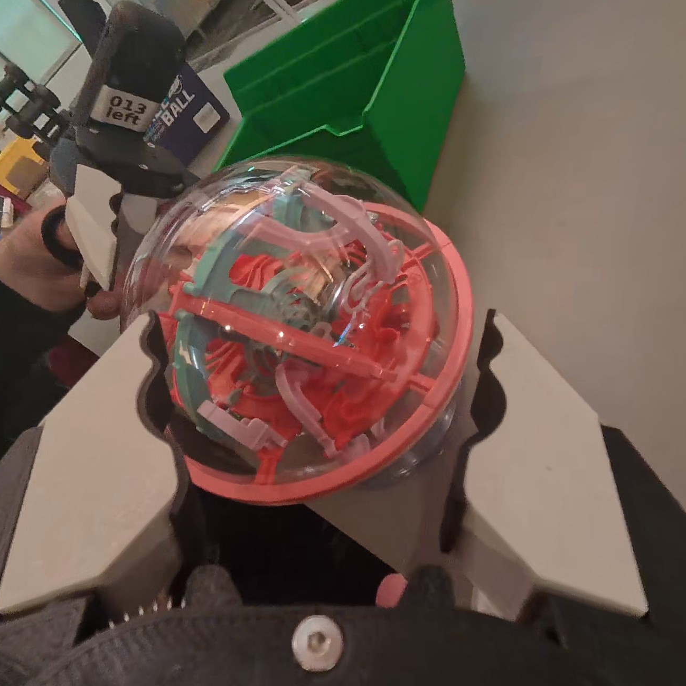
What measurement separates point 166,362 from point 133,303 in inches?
2.67

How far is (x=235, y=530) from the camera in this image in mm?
288

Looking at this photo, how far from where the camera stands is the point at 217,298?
0.488 feet

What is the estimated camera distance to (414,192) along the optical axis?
334mm

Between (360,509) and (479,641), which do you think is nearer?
(479,641)

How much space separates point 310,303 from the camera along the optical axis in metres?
0.144

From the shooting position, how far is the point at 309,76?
18.75 inches

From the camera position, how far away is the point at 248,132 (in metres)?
0.539

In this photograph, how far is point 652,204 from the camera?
0.250 meters

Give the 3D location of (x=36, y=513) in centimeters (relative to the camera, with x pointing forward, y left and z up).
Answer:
(6.5, 4.9, -2.7)

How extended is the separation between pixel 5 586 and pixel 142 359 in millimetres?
54

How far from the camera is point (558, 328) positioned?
0.791 feet

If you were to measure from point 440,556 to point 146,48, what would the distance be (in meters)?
0.340

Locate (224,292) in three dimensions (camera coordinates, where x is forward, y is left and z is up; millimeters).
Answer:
(149, 43, 18)

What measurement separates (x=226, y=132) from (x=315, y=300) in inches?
27.26

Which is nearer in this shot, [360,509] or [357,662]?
[357,662]

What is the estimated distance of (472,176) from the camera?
34.0 cm

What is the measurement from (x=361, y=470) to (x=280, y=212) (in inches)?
3.81

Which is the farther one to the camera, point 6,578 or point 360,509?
point 360,509

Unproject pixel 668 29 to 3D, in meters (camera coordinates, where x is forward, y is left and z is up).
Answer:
(0.311, -0.224, 0.218)

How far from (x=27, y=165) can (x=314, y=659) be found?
206.7cm
